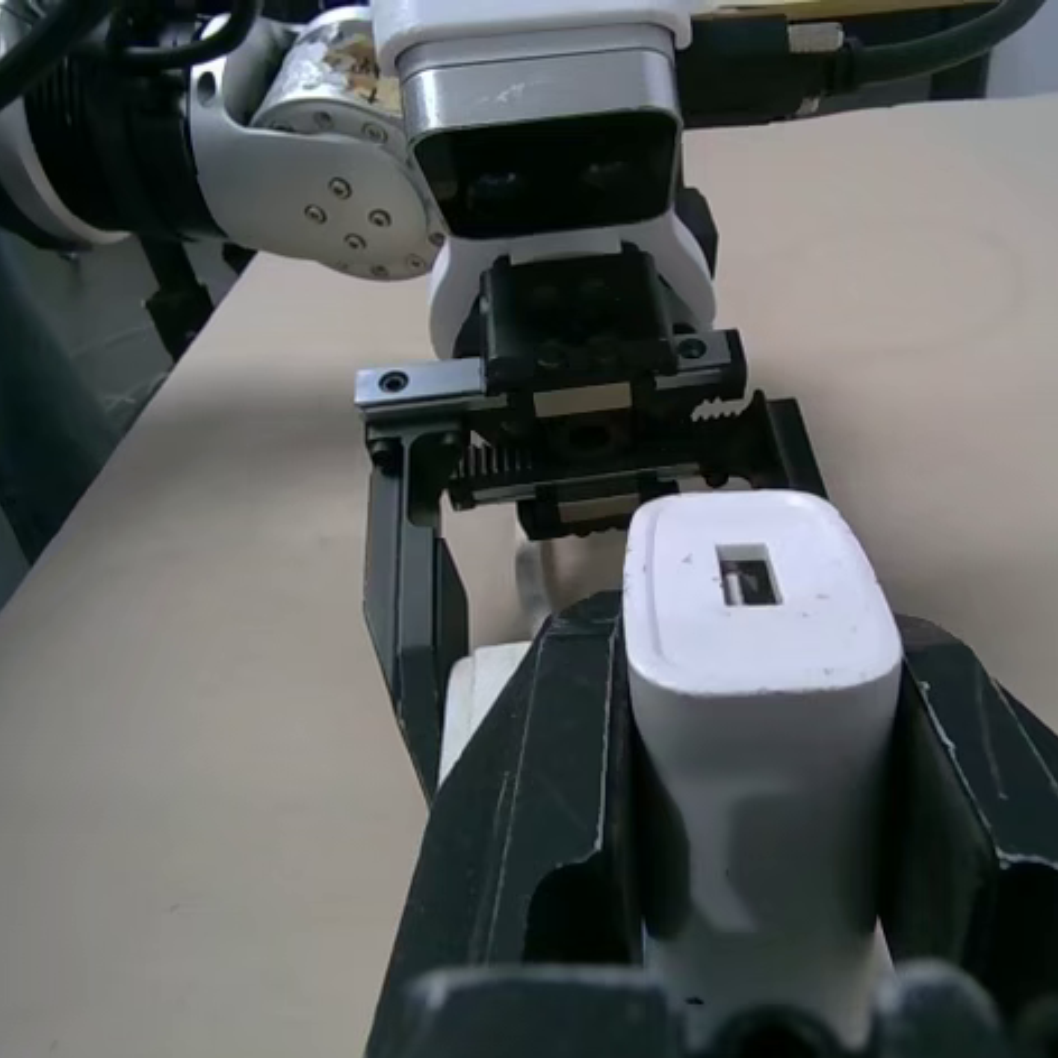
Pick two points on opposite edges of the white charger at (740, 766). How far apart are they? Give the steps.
Real size ≈ 2.0 cm
Opposite edges: (642, 766), (886, 766)
Apparent size = 886 - 642 = 244 px
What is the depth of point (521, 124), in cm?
13.0
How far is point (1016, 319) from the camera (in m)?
0.336
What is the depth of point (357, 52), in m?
0.224
